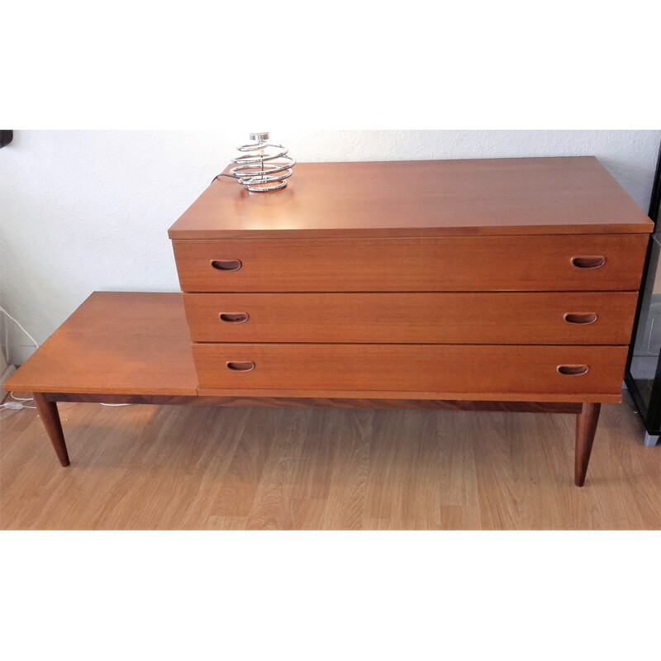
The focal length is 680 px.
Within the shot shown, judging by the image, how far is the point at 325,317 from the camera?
1637 mm

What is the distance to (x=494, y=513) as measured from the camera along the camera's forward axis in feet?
5.74

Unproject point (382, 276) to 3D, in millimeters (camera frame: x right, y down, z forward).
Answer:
(121, -125, 1569)

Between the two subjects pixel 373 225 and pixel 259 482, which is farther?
pixel 259 482

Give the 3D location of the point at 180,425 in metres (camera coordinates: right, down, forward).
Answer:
(-0.48, 0.31, 2.17)

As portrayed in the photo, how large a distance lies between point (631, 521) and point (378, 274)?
0.89 m

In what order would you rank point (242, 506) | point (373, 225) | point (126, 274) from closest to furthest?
point (373, 225)
point (242, 506)
point (126, 274)

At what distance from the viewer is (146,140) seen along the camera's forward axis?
203 centimetres

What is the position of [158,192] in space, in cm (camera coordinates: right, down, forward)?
(-54, -43, 211)

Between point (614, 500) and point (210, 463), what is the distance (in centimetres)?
112

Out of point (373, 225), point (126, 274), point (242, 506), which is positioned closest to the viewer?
point (373, 225)

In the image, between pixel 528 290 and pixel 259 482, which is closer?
pixel 528 290

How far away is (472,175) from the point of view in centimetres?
181

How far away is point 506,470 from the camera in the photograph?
189cm

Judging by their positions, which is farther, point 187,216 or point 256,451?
point 256,451

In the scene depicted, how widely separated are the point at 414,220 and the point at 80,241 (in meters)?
1.22

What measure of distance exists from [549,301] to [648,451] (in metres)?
0.68

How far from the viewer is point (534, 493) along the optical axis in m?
1.80

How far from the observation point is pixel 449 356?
5.43 feet

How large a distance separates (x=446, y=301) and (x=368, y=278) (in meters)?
0.19

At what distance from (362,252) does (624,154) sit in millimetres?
891

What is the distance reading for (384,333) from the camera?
1643 millimetres

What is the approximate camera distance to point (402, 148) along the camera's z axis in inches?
77.1
